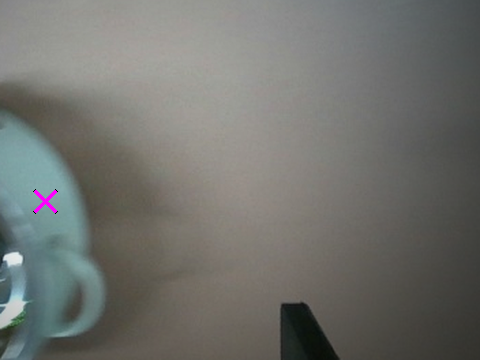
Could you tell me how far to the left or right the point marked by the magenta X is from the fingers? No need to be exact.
8 cm left or so.
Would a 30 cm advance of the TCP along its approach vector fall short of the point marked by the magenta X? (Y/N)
N
